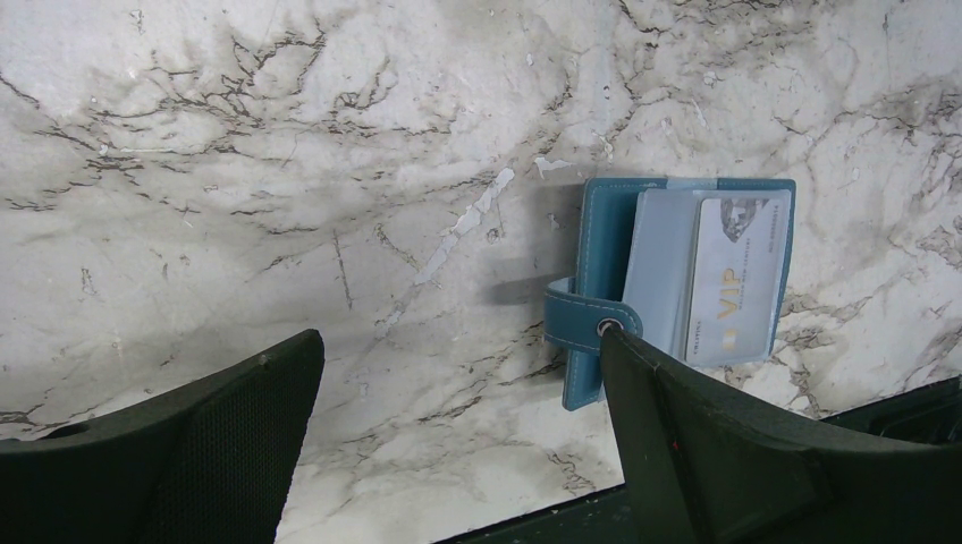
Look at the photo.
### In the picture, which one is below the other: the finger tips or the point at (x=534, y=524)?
the point at (x=534, y=524)

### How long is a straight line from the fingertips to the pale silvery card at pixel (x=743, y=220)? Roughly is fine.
~7 inches

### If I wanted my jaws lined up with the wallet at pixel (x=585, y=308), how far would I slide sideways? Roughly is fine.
right by 2 inches

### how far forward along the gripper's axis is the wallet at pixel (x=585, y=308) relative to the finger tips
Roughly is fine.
~1 inch

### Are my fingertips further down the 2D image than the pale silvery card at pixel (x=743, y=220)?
yes

